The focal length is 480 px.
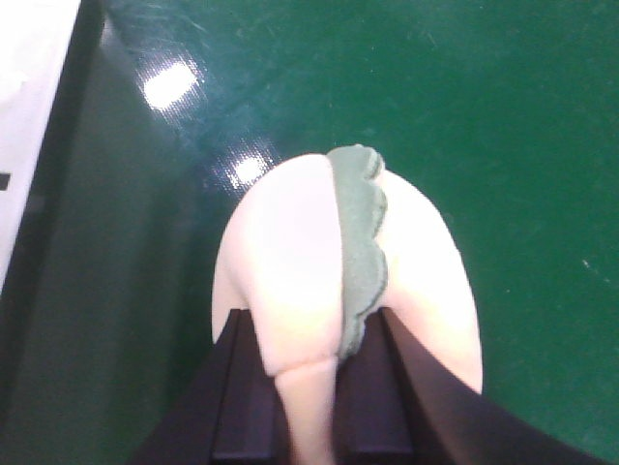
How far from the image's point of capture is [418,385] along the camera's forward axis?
3.11 inches

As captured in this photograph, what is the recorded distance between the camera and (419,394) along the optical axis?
76 millimetres

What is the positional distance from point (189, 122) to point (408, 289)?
0.117 meters

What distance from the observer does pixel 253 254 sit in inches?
4.01

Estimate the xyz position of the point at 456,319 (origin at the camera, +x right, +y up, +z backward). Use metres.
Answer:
(0.036, -0.025, -0.118)

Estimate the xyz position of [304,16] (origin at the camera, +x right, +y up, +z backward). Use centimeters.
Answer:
(-0.2, 8.5, -20.4)

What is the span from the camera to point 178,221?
0.576 ft

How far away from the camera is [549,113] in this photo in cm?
19.0

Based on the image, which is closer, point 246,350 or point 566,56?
point 246,350

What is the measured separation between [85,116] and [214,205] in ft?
0.204

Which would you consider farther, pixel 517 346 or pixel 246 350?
pixel 517 346

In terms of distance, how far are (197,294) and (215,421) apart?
0.312 feet

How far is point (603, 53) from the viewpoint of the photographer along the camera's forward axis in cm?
19.7

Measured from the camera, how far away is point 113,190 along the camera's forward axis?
0.584 feet

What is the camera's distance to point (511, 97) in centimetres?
19.2

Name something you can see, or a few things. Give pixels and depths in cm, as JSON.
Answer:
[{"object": "green crimp", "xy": [363, 257], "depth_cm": 9.2}]

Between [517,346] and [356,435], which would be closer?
[356,435]

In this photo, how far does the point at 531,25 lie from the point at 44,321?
221mm
